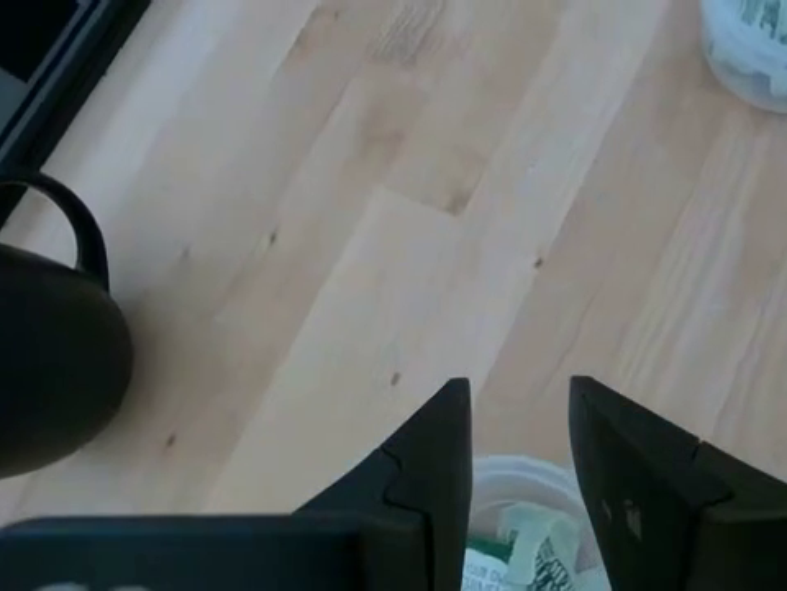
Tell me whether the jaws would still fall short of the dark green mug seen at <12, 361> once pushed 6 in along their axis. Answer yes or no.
No

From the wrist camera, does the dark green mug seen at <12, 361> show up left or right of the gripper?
left

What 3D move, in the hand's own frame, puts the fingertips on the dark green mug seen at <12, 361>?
7.2 in to the left; 1.4 in down; 3.3 in forward

